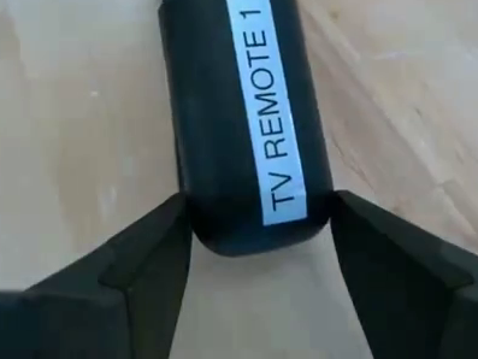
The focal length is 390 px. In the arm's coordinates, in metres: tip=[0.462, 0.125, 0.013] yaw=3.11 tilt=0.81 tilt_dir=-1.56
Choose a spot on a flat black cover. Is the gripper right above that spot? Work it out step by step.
Flat black cover: at (245, 95)
Going straight down, the gripper lands at: (266, 209)
Offset right in the picture: about -0.006 m
Offset up in the picture: about 0.023 m
Picture right, in the arm's axes = (cos(yaw), sin(yaw)) = (cos(3.11), sin(3.11)) = (-1.000, 0.032)
Picture up, in the arm's axes = (-sin(yaw), cos(yaw)) = (-0.032, -1.000)
Move = offset right * picture right + offset up * picture up = -0.006 * (-1.000, 0.032) + 0.023 * (-0.032, -1.000) = (0.005, -0.023) m
New position = tip + move = (0.462, 0.125) + (0.005, -0.023) = (0.467, 0.102) m
Distance to move = sqrt(0.005^2 + (-0.023)^2) = 0.024 m
Lined up (within 0.02 m)? 0.024 >= 0.02, so no
